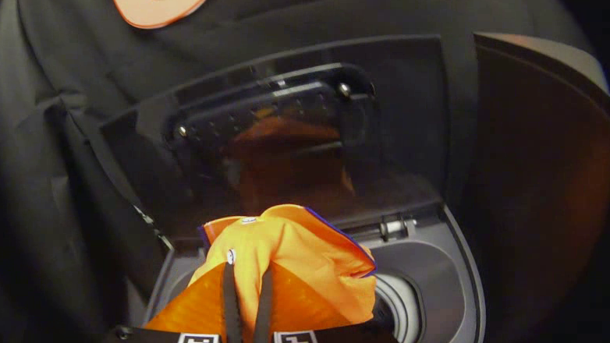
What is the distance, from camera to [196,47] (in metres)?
0.464

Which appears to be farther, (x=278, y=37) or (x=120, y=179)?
(x=120, y=179)

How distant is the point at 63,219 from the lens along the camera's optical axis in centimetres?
40.3

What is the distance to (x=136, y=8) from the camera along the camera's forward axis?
36.5 cm

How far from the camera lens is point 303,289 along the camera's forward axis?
108mm

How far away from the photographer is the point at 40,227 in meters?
0.328

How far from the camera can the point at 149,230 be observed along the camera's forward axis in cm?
68.8

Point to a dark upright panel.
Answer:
(537,184)

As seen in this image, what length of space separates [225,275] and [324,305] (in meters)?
0.054

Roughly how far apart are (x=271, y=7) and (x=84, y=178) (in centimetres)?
69.1

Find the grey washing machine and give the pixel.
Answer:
(435, 277)

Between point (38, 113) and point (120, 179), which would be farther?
point (120, 179)

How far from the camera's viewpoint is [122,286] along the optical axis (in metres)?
0.532

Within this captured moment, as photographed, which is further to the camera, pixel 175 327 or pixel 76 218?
pixel 76 218

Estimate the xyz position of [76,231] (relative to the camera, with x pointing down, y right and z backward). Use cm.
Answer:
(20.1, -57.8, -43.5)

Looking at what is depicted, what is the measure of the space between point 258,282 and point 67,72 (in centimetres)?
74.7

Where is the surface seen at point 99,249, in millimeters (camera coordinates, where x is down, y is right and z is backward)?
(273, -557, -499)

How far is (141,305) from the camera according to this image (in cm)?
56.1

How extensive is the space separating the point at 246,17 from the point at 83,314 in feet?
3.138

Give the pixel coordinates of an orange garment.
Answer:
(287,262)
